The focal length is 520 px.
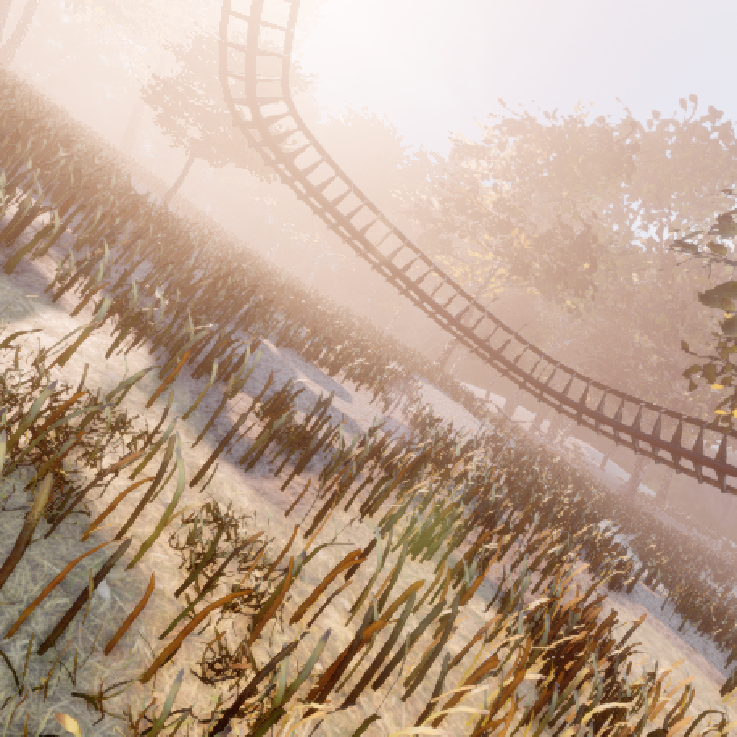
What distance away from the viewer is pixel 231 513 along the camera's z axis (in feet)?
21.6

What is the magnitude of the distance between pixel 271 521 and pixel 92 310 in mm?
4677

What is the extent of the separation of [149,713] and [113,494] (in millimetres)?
2175

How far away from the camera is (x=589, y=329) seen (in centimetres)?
6603

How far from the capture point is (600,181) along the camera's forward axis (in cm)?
3961

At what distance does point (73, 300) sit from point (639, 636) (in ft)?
49.5

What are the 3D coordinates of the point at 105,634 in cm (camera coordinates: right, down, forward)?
(-194, 194, 419)

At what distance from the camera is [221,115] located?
26.3 metres

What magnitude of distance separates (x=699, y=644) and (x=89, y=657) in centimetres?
1997

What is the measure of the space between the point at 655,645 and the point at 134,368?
14389 mm

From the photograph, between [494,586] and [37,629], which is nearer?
[37,629]

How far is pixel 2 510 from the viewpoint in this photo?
4.30 meters

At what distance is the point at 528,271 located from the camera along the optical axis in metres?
38.0

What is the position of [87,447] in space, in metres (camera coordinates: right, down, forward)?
(-2.97, 0.79, 5.78)

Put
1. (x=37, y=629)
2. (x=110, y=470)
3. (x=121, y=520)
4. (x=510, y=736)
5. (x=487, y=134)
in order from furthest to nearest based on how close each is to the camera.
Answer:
(x=487, y=134) → (x=510, y=736) → (x=121, y=520) → (x=110, y=470) → (x=37, y=629)

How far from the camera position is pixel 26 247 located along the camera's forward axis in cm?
746

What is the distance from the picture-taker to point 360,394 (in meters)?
19.0

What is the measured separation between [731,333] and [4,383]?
13.0 metres

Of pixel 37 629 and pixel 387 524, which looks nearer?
pixel 37 629

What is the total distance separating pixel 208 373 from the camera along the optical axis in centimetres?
996

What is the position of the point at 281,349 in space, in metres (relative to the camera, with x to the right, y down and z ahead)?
(-2.78, -0.73, 16.85)

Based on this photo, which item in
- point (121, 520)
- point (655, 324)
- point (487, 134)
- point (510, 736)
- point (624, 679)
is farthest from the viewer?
point (655, 324)
